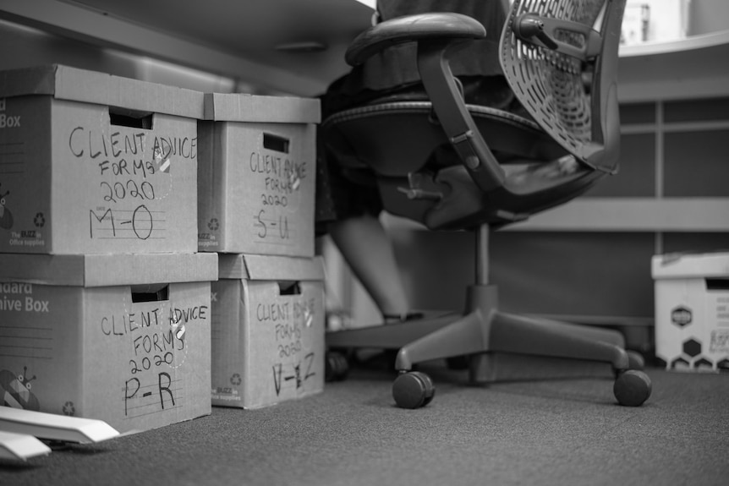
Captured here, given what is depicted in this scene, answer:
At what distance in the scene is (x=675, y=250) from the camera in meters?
2.23

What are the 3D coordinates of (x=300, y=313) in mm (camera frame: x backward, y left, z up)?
(-1505, 128, -142)

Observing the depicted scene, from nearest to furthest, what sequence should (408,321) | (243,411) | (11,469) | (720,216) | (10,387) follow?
(11,469), (10,387), (243,411), (408,321), (720,216)

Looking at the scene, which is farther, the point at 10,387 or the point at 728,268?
the point at 728,268

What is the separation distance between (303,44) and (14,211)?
2.93 ft

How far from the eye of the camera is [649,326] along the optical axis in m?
2.26

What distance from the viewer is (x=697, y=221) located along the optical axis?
215 centimetres

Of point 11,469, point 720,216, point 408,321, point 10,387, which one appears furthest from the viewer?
point 720,216

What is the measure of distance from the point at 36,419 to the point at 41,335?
0.43 feet

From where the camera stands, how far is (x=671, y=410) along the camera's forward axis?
53.4 inches

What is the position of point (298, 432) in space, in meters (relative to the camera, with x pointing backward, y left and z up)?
(-1.16, 0.10, -0.29)

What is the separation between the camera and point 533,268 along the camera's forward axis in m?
2.42

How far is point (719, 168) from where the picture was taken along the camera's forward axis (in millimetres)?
2182

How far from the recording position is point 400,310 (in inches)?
77.2

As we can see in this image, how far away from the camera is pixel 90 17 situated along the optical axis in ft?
5.14

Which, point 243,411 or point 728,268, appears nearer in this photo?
point 243,411

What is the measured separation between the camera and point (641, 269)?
7.49 ft

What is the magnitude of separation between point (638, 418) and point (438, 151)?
2.04 feet

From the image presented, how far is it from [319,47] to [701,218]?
1.19 m

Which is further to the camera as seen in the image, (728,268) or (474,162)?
(728,268)

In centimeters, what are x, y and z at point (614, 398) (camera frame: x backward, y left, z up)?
(-148, -49, -31)

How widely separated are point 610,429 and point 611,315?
1.19 m

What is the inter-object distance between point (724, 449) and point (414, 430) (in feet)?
1.47
